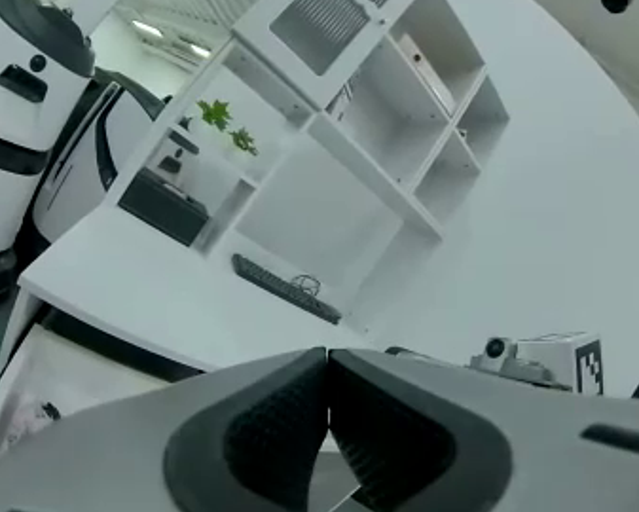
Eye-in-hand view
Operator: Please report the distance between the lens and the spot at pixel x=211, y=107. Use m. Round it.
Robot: 0.59 meters, roughly.
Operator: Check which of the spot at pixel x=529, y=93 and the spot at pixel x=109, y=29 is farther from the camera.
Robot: The spot at pixel x=109, y=29, it's more distant.
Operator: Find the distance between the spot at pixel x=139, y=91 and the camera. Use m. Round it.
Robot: Roughly 1.05 meters.
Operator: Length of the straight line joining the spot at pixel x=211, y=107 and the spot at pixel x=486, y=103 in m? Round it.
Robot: approx 1.11 meters
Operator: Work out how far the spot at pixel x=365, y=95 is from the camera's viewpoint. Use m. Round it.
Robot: 0.97 meters or so.
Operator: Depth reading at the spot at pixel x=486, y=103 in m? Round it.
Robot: Depth: 1.01 meters.
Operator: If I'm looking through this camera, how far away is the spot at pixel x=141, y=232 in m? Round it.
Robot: It's about 0.59 meters away.
